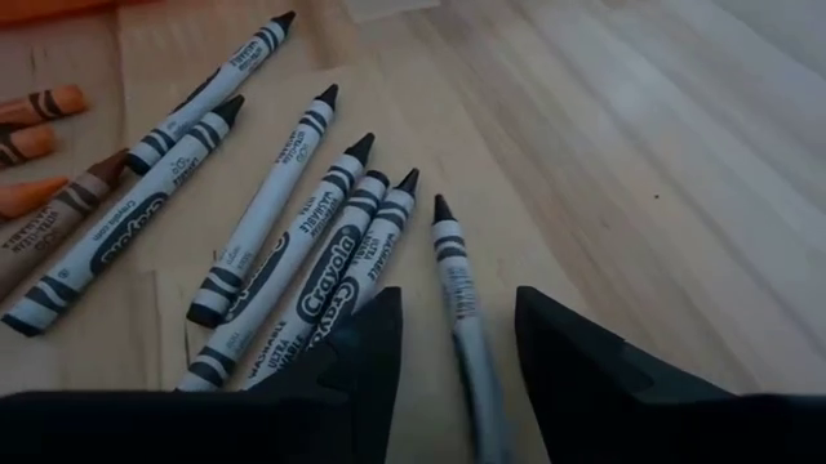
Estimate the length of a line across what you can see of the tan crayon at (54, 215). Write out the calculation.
Actual size: about 1.1 cm
Endpoints: (45, 206), (70, 232)
Size in the image = sqrt((70 - 45)^2 + (232 - 206)^2) = 36 px
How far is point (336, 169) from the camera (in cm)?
12.8
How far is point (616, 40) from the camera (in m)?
0.177
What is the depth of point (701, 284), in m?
0.120
